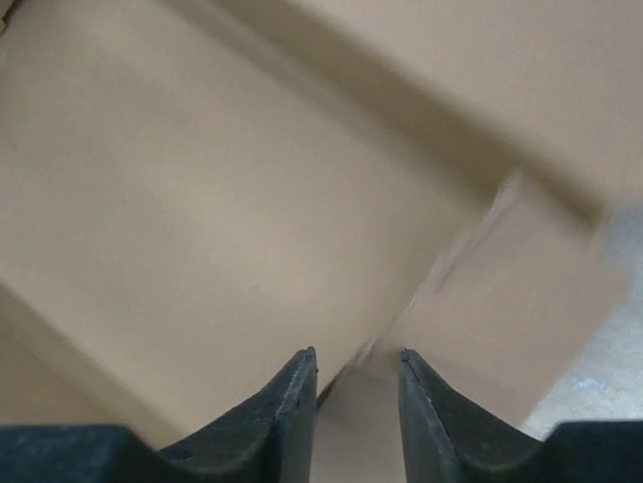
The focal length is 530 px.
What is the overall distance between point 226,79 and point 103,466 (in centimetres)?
22.4

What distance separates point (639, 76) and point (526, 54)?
48mm

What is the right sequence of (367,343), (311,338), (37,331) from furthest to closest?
(37,331) > (311,338) > (367,343)

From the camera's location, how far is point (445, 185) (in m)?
0.225

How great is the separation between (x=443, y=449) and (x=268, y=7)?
0.689 ft

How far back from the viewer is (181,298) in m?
0.245

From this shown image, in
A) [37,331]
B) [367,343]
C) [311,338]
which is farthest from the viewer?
[37,331]

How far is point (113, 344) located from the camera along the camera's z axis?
9.89 inches

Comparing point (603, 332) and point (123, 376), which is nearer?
point (603, 332)

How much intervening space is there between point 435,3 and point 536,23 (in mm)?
44

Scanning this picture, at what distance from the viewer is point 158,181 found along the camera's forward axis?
245mm

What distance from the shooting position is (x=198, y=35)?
0.240m

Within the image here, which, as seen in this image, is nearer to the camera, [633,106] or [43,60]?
[633,106]

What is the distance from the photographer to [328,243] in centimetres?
23.4

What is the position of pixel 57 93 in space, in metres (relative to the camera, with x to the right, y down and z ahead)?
(-0.120, -0.068, 0.251)

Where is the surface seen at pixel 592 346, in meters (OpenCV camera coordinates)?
(0.117, 0.045, 0.217)

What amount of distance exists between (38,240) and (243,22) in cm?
13.8

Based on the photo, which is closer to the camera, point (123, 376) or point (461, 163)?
point (461, 163)

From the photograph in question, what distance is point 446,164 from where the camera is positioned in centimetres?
22.5

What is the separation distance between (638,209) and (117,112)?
0.234 m

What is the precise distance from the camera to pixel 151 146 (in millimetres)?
245

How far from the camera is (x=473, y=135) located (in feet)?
0.731

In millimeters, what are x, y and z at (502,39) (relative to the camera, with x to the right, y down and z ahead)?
(77, -86, 219)
